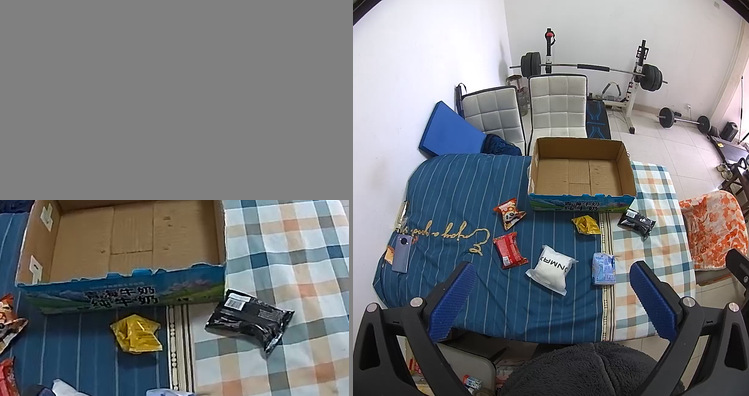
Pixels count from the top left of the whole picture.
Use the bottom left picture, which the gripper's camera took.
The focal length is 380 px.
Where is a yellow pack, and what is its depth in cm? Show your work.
Location: (135, 333)
Opposite edges: (135, 314), (137, 353)
Apparent span = sqrt((137 - 135)**2 + (353 - 314)**2) = 39 px
Physical span ~ 6.0 cm
Depth = focal length * physical span / apparent span = 380 * 6.0 / 39 = 58.5 cm
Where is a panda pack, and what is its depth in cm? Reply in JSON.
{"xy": [2, 323], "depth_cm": 56.3}
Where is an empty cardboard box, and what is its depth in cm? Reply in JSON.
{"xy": [124, 231], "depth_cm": 70.3}
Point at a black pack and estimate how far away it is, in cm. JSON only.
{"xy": [249, 320], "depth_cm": 58.9}
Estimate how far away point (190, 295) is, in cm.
60.1
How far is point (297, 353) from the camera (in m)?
0.570
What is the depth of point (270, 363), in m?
0.564
